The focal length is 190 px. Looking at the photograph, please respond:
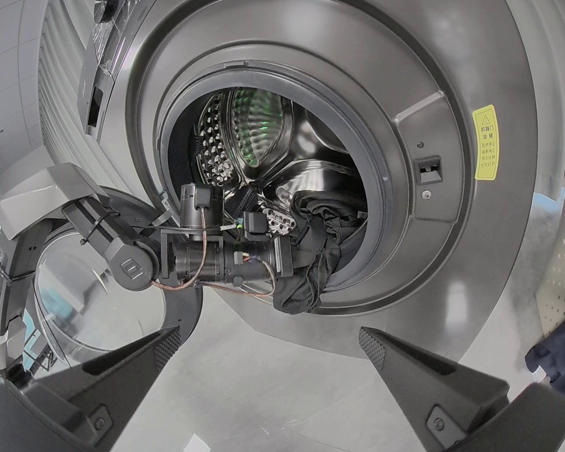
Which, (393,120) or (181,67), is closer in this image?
(393,120)

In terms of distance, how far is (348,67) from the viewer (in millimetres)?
112

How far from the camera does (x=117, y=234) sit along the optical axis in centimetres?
16.6

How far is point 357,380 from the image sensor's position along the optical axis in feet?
1.240

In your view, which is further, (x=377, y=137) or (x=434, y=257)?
(x=434, y=257)

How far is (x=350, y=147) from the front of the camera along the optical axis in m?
0.147

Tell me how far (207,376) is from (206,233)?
2.095ft

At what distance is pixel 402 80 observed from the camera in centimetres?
10.1

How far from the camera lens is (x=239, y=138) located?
0.525 m

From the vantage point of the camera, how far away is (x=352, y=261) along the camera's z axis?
0.741 ft

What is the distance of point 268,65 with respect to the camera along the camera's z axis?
0.414ft

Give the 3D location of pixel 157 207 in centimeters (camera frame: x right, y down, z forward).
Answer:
(-24.7, -3.8, 33.6)

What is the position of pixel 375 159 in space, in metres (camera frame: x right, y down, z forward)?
(0.075, -0.053, 0.144)

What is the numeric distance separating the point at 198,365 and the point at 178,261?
65.5cm

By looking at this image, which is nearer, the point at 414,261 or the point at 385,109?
the point at 385,109

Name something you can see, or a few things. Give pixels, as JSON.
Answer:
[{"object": "black garment", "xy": [312, 259]}]

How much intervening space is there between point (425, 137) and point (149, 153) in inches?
13.75

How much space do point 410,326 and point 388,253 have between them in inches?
6.46
